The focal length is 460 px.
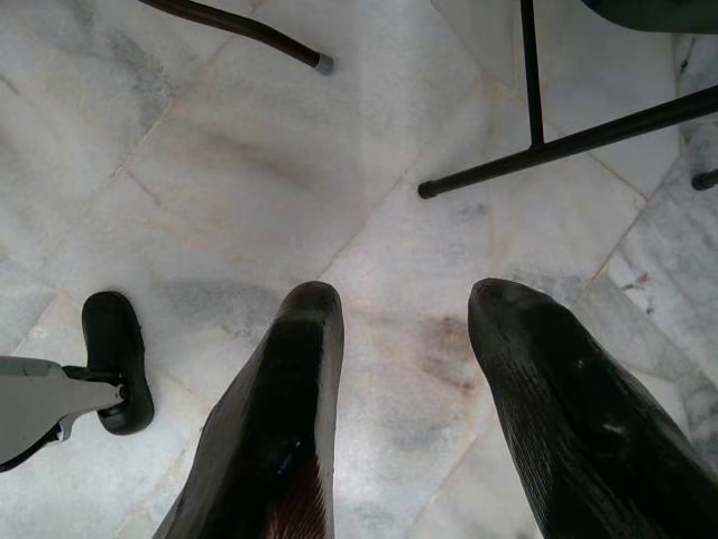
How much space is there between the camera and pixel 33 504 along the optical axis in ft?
2.037

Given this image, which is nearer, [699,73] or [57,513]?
[57,513]

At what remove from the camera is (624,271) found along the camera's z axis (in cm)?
69.1

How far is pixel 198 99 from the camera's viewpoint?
0.657 metres

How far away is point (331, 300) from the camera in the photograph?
0.291ft

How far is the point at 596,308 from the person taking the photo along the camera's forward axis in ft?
2.251

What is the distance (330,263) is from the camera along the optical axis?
65.9cm

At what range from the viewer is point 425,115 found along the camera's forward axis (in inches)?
26.67

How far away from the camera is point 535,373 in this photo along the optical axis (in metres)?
0.067

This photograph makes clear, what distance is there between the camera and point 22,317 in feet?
2.065

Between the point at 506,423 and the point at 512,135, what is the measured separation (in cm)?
67.0

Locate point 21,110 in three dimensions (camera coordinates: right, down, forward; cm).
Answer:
(-48.2, -22.3, 64.6)

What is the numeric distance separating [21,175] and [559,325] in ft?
2.545

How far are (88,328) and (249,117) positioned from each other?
14.45 inches

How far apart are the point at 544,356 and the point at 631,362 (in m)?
0.740

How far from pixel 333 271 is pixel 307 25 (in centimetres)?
36.9

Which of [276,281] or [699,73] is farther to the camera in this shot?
[699,73]

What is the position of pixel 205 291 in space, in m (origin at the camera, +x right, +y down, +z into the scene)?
(-0.218, 0.034, 0.644)

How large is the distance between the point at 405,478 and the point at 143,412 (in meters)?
0.375

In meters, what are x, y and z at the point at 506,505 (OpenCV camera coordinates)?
(0.212, 0.346, 0.659)
